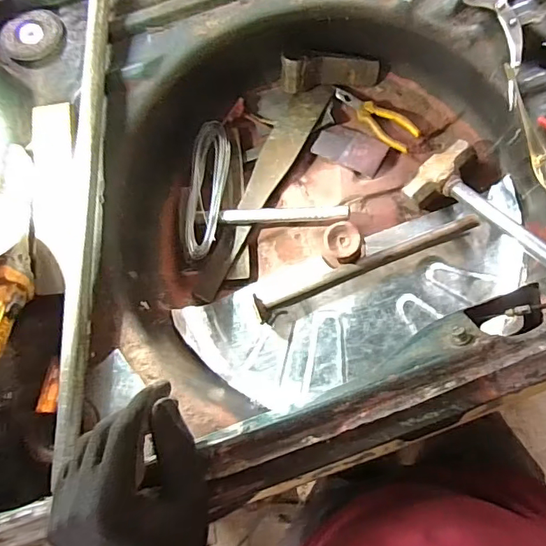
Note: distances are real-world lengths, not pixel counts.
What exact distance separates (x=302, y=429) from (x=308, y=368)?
361mm

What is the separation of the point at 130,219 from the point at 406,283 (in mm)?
427

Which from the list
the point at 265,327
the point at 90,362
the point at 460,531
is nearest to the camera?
the point at 460,531

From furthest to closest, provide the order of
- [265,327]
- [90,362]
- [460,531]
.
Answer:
[265,327] > [90,362] > [460,531]

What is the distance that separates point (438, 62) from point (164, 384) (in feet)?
2.02

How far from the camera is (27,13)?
739 millimetres

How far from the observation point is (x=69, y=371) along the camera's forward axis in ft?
2.05

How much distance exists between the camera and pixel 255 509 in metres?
1.45

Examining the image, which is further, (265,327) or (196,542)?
(265,327)

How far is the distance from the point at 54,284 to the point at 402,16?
61.1 cm

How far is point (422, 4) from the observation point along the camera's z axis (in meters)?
0.65

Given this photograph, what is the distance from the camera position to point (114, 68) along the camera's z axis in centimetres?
70.0

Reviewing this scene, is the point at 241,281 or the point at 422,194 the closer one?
the point at 422,194

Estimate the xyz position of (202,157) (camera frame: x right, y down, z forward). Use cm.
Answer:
(-10.8, -19.3, 79.3)

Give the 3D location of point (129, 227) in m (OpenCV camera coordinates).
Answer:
(-0.203, -0.069, 0.730)

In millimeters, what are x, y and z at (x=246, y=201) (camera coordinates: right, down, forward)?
(-38, -121, 794)

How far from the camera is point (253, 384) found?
0.73m

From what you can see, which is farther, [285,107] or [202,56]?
[285,107]

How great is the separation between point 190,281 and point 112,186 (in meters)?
0.19

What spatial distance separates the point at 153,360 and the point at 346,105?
0.50 m

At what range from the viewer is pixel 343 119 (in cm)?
78.3

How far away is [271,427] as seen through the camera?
37.1 centimetres

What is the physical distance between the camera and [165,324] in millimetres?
741
